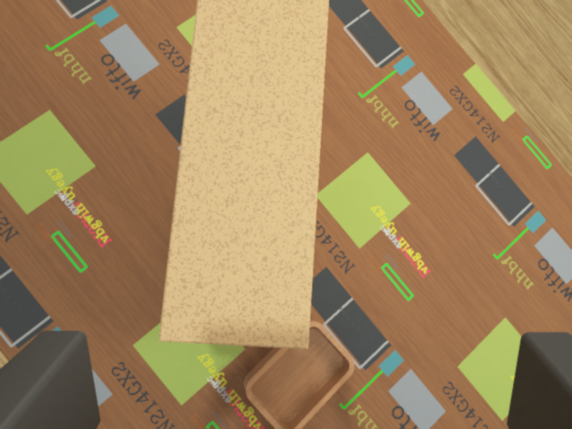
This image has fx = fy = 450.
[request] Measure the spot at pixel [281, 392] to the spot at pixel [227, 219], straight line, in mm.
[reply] 293
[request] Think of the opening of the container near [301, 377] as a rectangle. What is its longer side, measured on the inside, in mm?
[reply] 88
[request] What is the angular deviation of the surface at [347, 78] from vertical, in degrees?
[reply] 90
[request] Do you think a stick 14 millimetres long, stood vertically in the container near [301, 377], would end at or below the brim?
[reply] Yes
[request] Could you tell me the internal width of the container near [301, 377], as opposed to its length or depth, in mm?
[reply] 57
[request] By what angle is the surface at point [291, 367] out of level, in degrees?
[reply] 0
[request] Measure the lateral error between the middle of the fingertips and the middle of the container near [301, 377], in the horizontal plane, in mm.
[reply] 97
